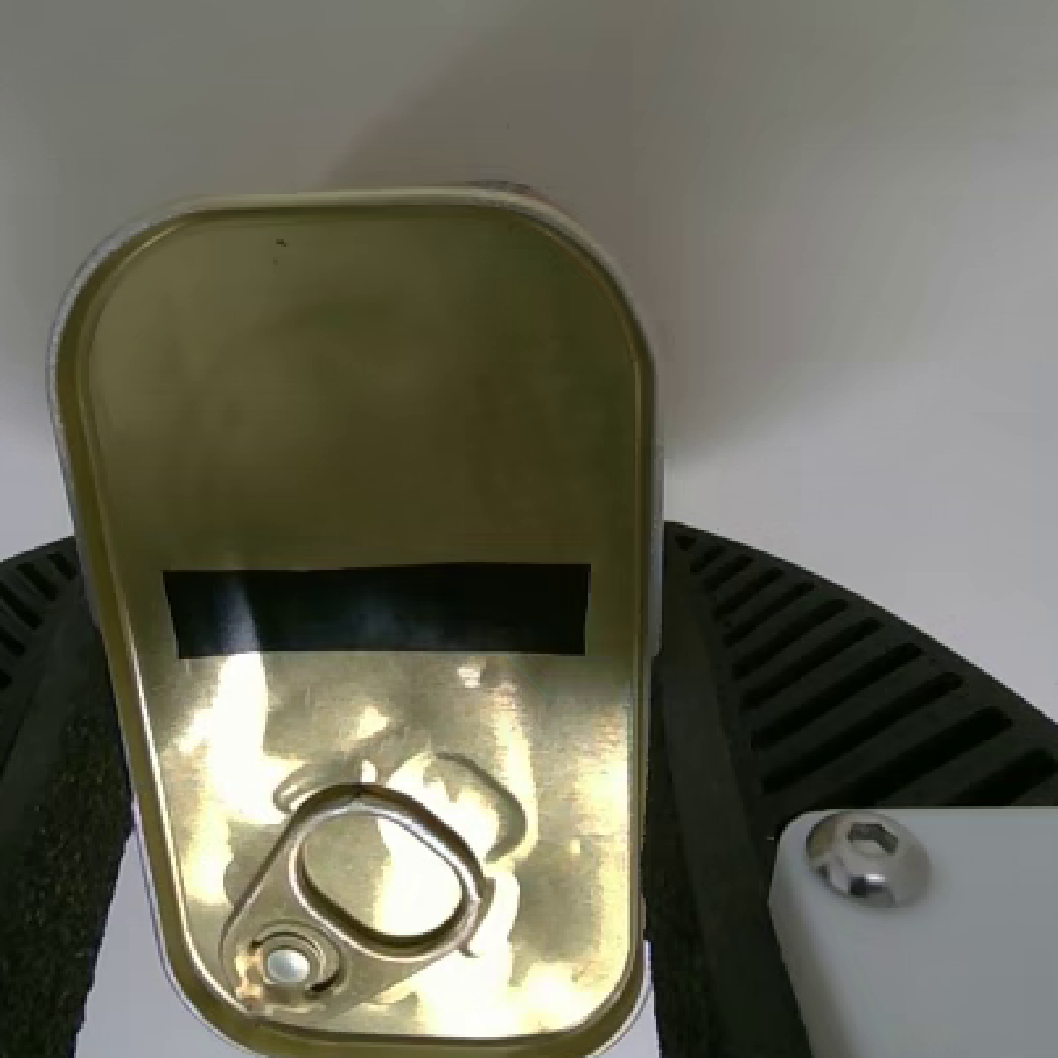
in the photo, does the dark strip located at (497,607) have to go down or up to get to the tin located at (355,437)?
Up
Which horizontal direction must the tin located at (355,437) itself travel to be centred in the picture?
Right
